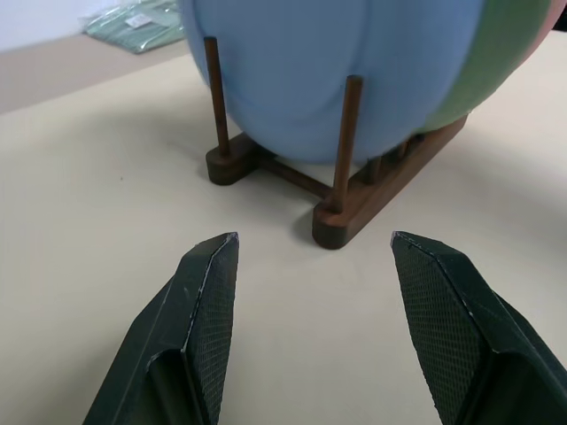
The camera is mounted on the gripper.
At which pixel can you see the blue plate, and how far away, in cm? Write "NOT_FOUND" for anything that's not in the picture.
=> [356, 69], 15.2 cm
Is distance camera to the spot at pixel [183, 163] smaller than 12 cm?
=> no
Say the depth of the rack @ [354, 208]. Reply in plain English. Write "NOT_FOUND" for anything that's not in the picture.
=> The rack @ [354, 208] lies at roughly 20.3 cm from the camera.
Q: distance between the spot at pixel [192, 274] and the spot at pixel [176, 301]? Reply in plain English.
=> distance from the spot at pixel [192, 274] to the spot at pixel [176, 301] is roughly 0.7 cm
